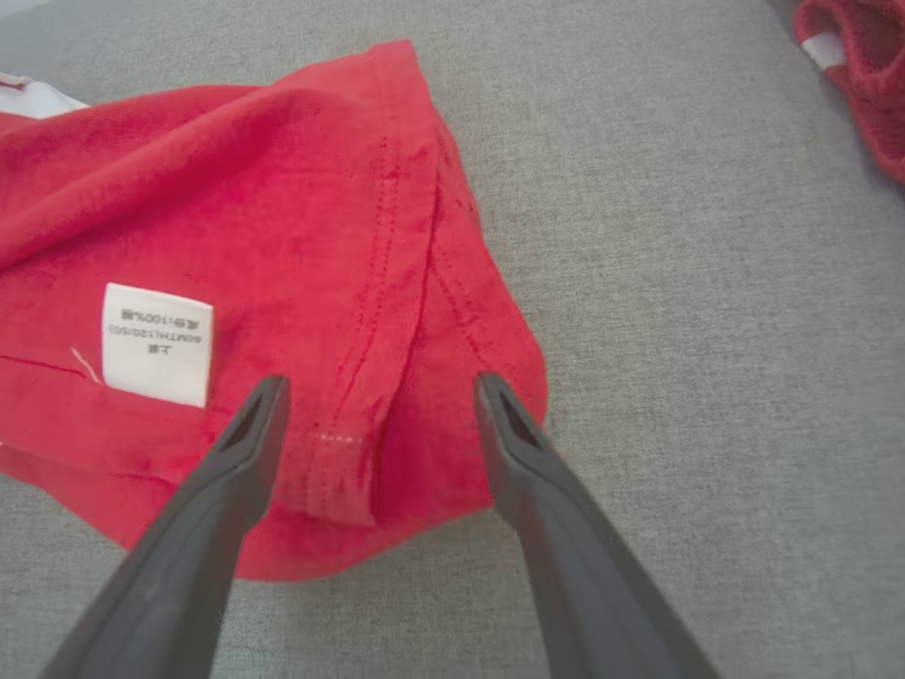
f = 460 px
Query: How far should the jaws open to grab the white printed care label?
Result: about 3.2 cm
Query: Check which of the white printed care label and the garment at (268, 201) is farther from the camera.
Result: the garment
